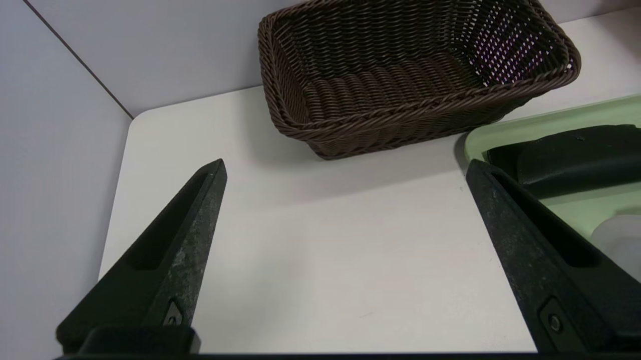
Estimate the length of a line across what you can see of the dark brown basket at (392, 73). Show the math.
Actual size ≈ 29.9 cm
Edges: (264, 90), (566, 35)
Apparent size = √((566 − 264)² + (90 − 35)²) = 307 px
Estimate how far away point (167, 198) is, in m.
0.40
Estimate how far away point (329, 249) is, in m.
0.34
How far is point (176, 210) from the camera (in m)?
0.09
